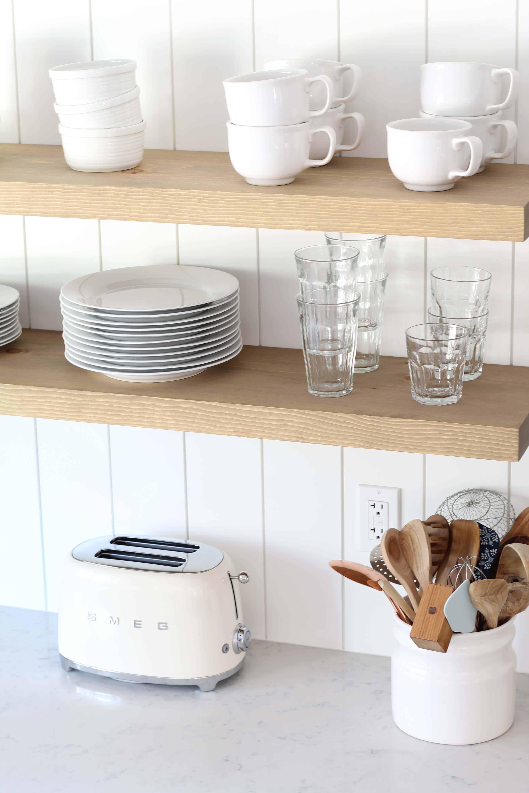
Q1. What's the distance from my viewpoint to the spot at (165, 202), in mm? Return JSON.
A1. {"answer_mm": 1958}

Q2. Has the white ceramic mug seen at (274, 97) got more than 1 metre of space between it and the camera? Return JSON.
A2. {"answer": true}

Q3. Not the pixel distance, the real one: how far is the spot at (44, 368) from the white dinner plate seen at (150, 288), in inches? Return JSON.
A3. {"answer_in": 7.9}

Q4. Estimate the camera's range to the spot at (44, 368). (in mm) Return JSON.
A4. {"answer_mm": 2204}

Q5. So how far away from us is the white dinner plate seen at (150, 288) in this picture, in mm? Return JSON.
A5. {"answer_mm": 2206}

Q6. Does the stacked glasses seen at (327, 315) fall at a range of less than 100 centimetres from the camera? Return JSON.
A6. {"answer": false}

